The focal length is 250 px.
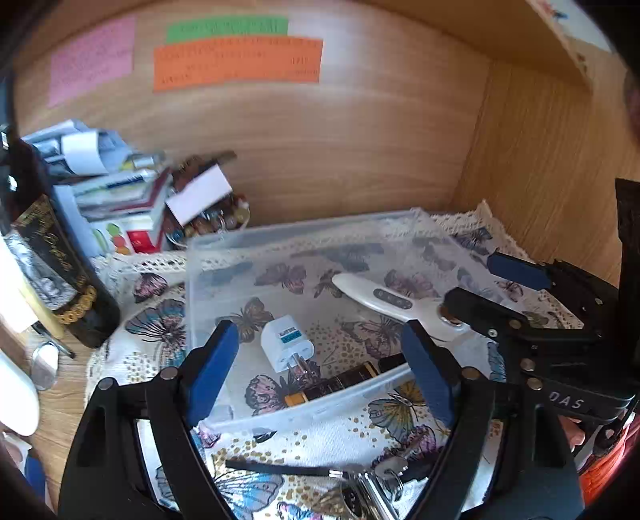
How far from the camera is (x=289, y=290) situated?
259 millimetres

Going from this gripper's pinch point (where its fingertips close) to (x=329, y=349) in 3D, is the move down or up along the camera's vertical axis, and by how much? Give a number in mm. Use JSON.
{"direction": "down", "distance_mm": 46}

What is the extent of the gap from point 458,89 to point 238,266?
0.443 meters

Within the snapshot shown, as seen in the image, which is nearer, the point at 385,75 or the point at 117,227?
the point at 117,227

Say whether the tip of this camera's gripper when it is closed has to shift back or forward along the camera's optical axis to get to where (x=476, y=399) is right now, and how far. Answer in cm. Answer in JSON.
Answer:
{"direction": "back", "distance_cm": 7.6}

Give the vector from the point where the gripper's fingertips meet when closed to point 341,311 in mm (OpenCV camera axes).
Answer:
(21, 18, 115)

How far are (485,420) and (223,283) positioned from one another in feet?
0.845

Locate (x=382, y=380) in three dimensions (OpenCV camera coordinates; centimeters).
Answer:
(3.5, 6.8, 12.3)

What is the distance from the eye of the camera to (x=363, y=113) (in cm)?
30.0

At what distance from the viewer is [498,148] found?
31.9 cm

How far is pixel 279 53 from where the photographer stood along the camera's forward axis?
0.214 meters

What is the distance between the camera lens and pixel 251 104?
0.251 meters

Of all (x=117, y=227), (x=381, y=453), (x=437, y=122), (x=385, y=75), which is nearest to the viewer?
(x=381, y=453)

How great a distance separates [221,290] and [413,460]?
0.244m

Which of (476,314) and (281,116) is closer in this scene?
(476,314)

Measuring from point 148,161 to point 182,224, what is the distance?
8.5 cm

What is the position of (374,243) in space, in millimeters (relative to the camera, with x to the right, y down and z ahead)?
(75, -22, 335)

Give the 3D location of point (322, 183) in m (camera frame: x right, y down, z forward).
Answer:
(0.002, -0.114, 0.358)

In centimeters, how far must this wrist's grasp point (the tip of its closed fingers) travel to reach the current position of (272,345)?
6.5

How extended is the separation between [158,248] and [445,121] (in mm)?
463

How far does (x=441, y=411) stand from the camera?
0.062m

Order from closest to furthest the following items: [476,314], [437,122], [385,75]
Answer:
[476,314]
[385,75]
[437,122]

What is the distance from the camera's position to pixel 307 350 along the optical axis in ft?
0.600

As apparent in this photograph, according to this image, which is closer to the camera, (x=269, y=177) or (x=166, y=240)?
(x=166, y=240)

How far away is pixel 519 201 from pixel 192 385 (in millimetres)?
465

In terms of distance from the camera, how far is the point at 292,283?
0.267 meters

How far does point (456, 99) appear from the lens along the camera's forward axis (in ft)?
1.012
